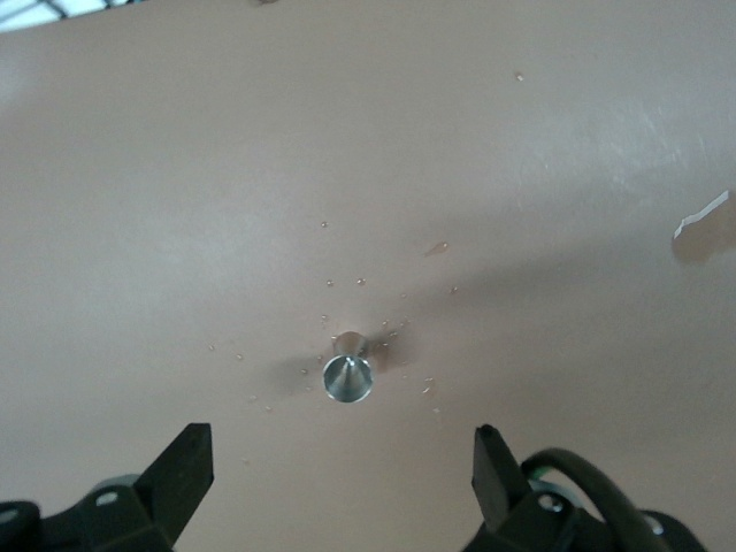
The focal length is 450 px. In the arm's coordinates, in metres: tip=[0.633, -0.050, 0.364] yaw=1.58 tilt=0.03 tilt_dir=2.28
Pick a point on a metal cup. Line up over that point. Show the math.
Metal cup: at (346, 375)
Spot straight below the gripper: (355, 312)
Gap right in the image ≈ -0.009 m
Gap up in the image ≈ -0.048 m
Image right, in the arm's axes = (cos(yaw), sin(yaw)) = (cos(1.58), sin(1.58)) = (-0.009, 1.000)
Image up, in the arm's axes = (-sin(yaw), cos(yaw)) = (-1.000, -0.009)
Move = gap right × image right + gap up × image up = -0.009 × (-0.009, 1.000) + (-0.048) × (-1.000, -0.009) = (0.048, -0.009) m
Goal = tip + move = (0.633, -0.050) + (0.048, -0.009) = (0.681, -0.059) m
Distance to move = √(0.048² + (-0.009)²) = 0.049 m
Already lined up (within 0.02 m)? 0.049 ≥ 0.02, so no
